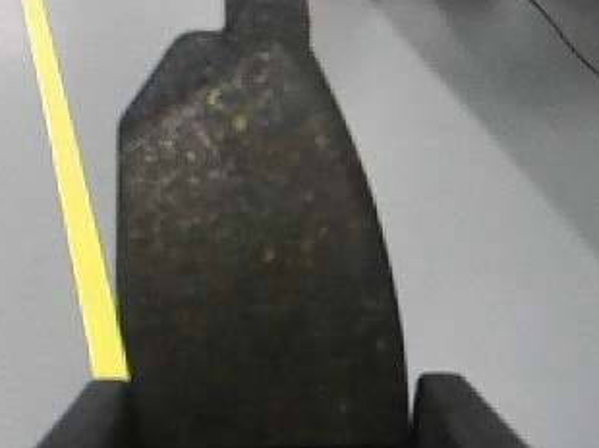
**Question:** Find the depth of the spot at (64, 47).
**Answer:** Roughly 243.8 cm.

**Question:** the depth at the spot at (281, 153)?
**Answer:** Roughly 12.2 cm.

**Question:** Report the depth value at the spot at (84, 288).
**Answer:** Roughly 165.5 cm.

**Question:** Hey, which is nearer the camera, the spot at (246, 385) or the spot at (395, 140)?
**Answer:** The spot at (246, 385).

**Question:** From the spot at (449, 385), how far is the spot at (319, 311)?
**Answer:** Roughly 3.1 cm.

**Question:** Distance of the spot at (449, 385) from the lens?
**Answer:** Roughly 13.8 cm.

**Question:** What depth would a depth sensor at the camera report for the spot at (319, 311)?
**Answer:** Roughly 11.7 cm.

